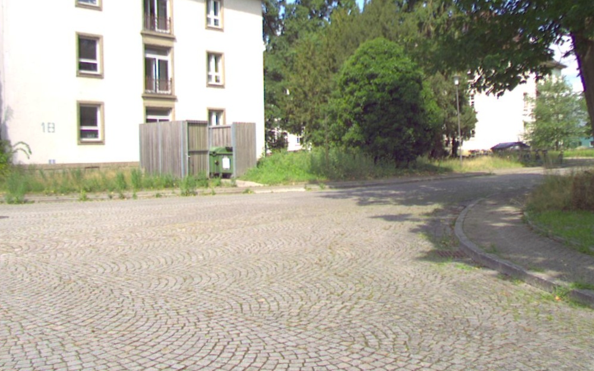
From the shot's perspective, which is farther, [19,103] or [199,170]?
[19,103]

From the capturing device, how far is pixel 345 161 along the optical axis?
1091 inches

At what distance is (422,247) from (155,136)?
18.1 meters

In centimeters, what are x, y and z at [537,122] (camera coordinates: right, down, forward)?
(3067, -783, 7475)

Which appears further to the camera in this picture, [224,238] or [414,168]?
[414,168]

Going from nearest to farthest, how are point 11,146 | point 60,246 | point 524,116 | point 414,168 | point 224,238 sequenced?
point 60,246
point 224,238
point 11,146
point 414,168
point 524,116

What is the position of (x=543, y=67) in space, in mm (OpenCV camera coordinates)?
(6625, -3068, 15669)

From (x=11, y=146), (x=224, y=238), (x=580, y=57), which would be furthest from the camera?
(x=11, y=146)

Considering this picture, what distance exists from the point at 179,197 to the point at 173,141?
3758 millimetres

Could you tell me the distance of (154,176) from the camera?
23.2 meters

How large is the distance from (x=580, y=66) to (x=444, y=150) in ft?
77.0

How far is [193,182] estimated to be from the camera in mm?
21761

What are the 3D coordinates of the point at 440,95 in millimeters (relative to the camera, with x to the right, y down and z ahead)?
(9243, -5624, 37678)

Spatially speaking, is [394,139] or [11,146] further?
[394,139]

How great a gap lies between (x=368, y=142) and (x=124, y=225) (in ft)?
63.7

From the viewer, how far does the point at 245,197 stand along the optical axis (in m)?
20.5

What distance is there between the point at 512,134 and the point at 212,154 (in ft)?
169

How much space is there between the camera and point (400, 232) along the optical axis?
11.0m

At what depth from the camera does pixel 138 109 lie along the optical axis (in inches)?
1315

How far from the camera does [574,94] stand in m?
65.1

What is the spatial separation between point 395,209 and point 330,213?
2.08 m

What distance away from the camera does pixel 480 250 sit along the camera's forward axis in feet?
28.3

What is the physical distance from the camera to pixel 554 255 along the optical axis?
793 centimetres
